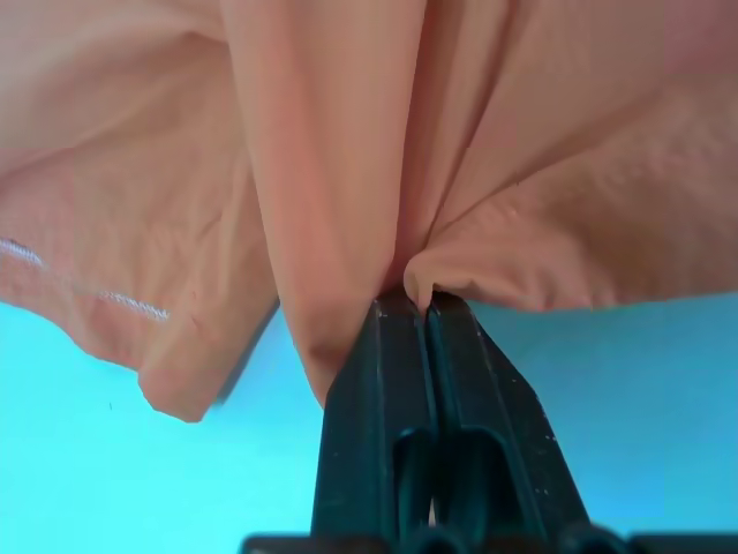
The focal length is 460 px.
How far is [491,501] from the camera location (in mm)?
61

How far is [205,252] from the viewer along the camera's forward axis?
138 mm

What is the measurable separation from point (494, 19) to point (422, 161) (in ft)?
0.091

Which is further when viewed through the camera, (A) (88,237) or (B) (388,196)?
(A) (88,237)

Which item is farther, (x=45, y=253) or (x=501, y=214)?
(x=45, y=253)

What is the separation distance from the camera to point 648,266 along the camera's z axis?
0.258ft

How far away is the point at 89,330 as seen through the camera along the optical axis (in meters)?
0.160

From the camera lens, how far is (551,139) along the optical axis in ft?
0.276

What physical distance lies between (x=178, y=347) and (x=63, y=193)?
0.075 metres

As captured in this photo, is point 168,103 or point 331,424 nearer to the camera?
point 331,424

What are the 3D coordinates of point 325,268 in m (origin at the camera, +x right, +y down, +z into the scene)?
(-0.008, -0.002, 0.090)

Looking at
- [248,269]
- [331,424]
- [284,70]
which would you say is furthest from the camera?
[248,269]

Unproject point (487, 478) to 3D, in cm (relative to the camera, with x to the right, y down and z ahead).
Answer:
(1.6, 2.7, 6.1)

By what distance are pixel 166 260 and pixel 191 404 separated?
46mm

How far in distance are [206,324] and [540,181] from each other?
98 mm

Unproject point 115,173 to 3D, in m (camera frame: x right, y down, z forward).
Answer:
(-0.084, -0.035, 0.150)

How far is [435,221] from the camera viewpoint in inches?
3.60

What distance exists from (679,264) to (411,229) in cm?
4.8

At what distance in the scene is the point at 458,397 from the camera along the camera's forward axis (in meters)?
0.063

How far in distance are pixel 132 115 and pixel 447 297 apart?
120mm

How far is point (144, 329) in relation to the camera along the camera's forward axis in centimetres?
15.0

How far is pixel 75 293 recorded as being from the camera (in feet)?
0.532

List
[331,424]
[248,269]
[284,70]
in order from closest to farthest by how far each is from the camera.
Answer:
[331,424], [284,70], [248,269]
